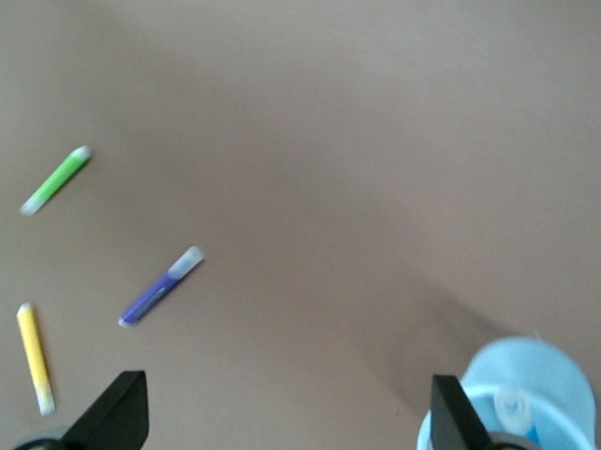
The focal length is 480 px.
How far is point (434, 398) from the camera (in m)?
0.143
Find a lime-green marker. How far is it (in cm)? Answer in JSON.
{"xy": [55, 180], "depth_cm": 56.2}
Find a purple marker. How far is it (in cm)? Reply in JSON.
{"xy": [158, 287], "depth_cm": 47.2}
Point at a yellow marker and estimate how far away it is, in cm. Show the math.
Position in the image: (35, 358)
Opposite edges: (23, 304), (49, 412)
Size in the image = sqrt((49 - 23)**2 + (412 - 304)**2) = 111 px
Physical size ~ 13.6 cm
Distance from the camera = focal length * physical size / size in the image = 480 * 13.6 / 111 = 58.8 cm
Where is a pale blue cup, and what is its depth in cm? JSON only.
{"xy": [538, 405], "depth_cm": 22.4}
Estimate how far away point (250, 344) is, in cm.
42.9
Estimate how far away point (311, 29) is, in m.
0.389
